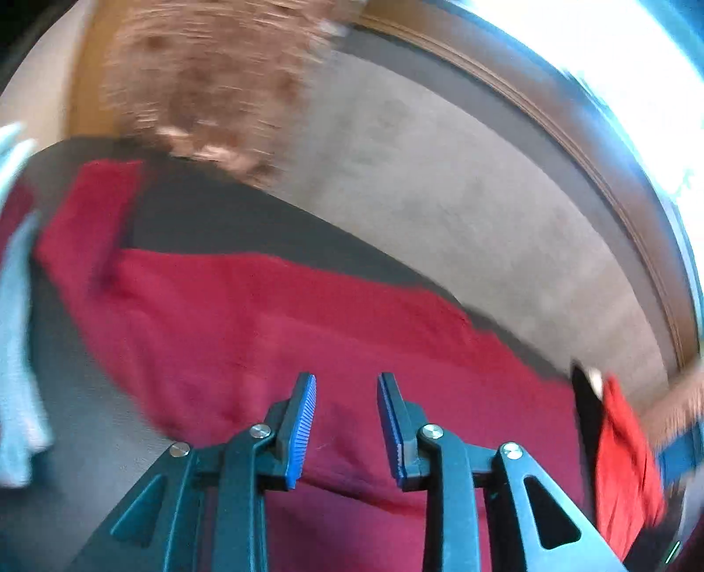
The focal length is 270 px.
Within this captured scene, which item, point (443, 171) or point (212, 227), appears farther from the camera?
point (443, 171)

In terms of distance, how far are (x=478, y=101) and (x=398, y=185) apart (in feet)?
0.676

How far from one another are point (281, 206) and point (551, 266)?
509mm

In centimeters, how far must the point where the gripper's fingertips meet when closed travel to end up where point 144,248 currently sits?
23.7

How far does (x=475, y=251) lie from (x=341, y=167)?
0.943ft

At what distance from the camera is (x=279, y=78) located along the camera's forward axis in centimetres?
24.5

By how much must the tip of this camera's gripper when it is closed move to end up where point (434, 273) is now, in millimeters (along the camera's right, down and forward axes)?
(178, -94, 389)

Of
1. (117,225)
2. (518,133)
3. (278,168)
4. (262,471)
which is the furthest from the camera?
(278,168)

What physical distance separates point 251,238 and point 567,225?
20.87 inches

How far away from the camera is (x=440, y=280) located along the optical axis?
526 mm

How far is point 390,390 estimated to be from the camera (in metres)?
0.110

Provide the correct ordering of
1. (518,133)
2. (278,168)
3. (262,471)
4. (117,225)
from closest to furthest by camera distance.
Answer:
(262,471)
(117,225)
(518,133)
(278,168)

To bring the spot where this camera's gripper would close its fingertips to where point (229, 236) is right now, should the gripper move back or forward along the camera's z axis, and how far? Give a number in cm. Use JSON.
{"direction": "forward", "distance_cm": 14.4}

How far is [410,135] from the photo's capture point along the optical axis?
0.362 m

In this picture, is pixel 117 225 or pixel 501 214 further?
pixel 501 214

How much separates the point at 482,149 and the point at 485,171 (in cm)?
3.8

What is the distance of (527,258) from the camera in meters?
0.434

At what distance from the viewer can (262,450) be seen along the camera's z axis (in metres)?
0.073

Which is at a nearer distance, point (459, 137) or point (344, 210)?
point (459, 137)

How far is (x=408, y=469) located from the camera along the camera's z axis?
0.067 m

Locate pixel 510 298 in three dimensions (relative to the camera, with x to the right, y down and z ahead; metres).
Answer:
(0.353, -0.011, 0.503)

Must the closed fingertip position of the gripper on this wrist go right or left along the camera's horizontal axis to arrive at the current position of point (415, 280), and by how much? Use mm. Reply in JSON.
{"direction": "right", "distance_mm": 99}

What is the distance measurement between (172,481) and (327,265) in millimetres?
275

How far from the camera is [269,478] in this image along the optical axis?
0.065 m

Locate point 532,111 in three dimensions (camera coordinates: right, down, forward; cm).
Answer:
(29.8, -30.5, 26.8)

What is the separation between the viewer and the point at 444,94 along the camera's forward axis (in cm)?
30.1

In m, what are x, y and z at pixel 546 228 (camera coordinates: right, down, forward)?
(0.371, -0.138, 0.384)
